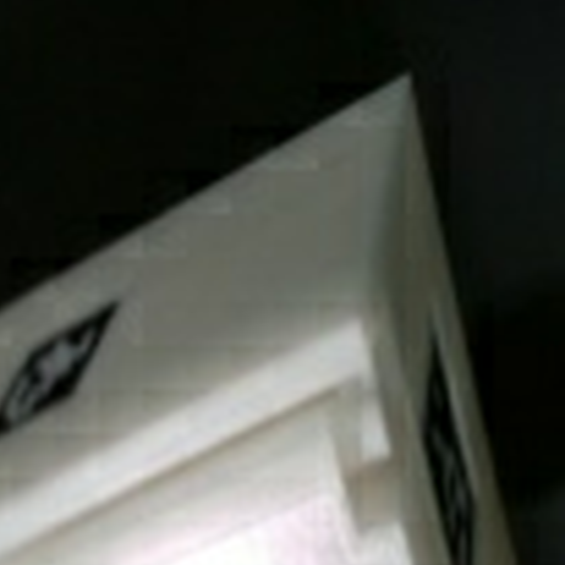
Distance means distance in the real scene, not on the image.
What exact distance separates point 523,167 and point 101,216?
8.3 centimetres

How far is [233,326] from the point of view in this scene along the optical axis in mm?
123

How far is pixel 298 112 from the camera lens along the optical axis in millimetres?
161

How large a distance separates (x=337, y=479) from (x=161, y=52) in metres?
0.073

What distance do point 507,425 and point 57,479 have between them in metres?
0.086

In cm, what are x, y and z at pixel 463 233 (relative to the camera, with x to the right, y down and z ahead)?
(3.3, -0.5, 15.9)

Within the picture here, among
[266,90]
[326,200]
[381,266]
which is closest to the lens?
[381,266]

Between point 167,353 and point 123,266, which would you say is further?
point 123,266

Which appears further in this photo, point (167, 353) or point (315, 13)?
point (315, 13)

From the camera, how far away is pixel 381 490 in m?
0.110

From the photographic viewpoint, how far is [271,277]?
4.97 inches

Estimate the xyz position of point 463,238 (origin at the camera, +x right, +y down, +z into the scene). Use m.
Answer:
(0.034, -0.005, 0.159)

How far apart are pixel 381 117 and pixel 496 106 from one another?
0.022 m

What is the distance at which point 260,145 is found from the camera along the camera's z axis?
164 mm

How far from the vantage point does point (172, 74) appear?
165 mm

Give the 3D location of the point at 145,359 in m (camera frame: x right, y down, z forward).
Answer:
(-0.021, 0.007, 0.132)

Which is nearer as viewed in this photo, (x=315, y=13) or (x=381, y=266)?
(x=381, y=266)

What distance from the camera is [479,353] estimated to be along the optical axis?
16.3 centimetres

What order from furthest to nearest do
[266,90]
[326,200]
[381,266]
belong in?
[266,90]
[326,200]
[381,266]

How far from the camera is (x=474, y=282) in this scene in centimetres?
16.0

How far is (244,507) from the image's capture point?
0.375 feet

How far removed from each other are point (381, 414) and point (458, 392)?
0.150 feet
